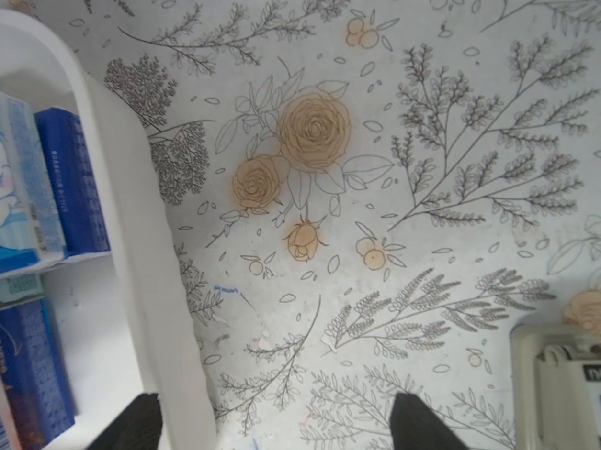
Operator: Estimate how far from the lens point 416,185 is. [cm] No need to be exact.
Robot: Approximately 17 cm.
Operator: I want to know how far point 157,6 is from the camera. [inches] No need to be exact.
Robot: I'd say 7 in.
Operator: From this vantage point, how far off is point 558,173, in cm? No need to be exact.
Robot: It's 16 cm away.
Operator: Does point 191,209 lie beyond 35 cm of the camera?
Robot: no
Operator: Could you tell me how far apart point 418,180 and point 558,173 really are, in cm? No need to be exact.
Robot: Close to 6 cm.
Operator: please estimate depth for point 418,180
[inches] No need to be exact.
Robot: Its depth is about 7 in.
